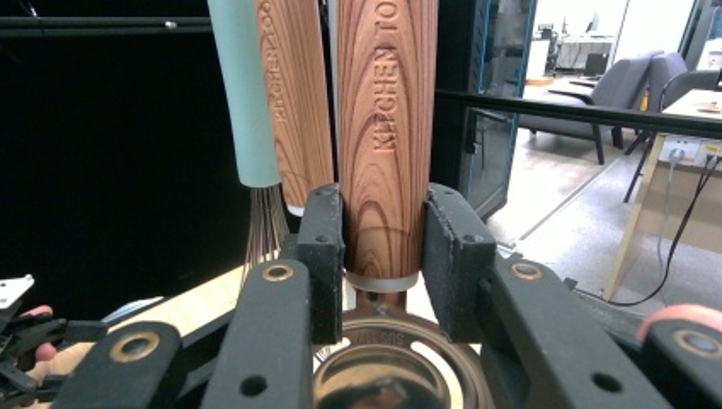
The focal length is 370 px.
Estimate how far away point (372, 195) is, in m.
0.089
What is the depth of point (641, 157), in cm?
297.4
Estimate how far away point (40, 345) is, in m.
0.380
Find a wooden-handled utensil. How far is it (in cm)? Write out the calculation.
Position in the image: (387, 135)
Opposite edges: (339, 146), (429, 146)
Size in pixels = 429 - 339 = 90 px
True size ~ 2.2 cm
Distance from the camera = focal length * true size / size in pixels = 370 * 2.2 / 90 = 9.0 cm
